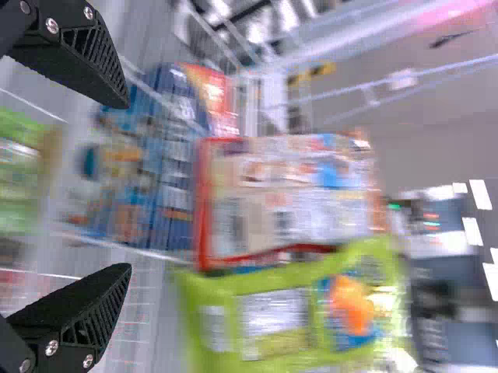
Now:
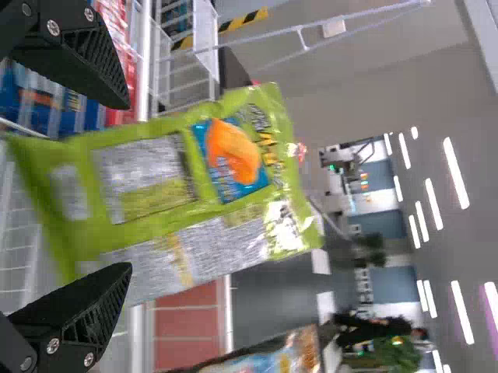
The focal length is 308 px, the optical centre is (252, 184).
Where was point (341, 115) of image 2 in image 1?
[409, 165]
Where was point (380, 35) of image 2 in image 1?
[451, 88]
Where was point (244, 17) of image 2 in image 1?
[311, 71]
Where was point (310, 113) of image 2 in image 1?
[375, 163]
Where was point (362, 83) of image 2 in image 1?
[432, 135]
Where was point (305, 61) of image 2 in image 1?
[371, 114]
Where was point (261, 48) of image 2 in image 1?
[327, 101]
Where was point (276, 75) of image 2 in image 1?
[341, 127]
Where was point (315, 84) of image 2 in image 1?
[382, 136]
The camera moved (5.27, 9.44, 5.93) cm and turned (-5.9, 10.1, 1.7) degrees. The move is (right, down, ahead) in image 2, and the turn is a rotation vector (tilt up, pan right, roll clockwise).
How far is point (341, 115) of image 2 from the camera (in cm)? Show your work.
Match in image 1: (409, 165)
Lens distortion: small
Without the rotation = (409, 165) rotated by (5.9, -10.1, -1.7) degrees = (346, 132)
Parallax in y = 132 - 115 = 17 px
Pixels from centre = 132 - 184 = -52 px
Depth = (focal length · move down - pixels from centre · move ahead) / parallax = (308 · 9.44 - (-52) · 5.93) / 17 = (2907.52 - (-308.36)) / 17 = 3215.88 / 17 = 189.2 cm
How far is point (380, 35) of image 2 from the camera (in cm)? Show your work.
Match in image 1: (451, 88)
Lens distortion: small
Without the rotation = (451, 88) rotated by (5.9, -10.1, -1.7) degrees = (384, 58)
Parallax in y = 58 - 35 = 23 px
Pixels from centre = 58 - 184 = -126 px
Depth = (focal length · move down - pixels from centre · move ahead) / parallax = (308 · 9.44 - (-126) · 5.93) / 23 = (2907.52 - (-747.18)) / 23 = 3654.7 / 23 = 158.9 cm
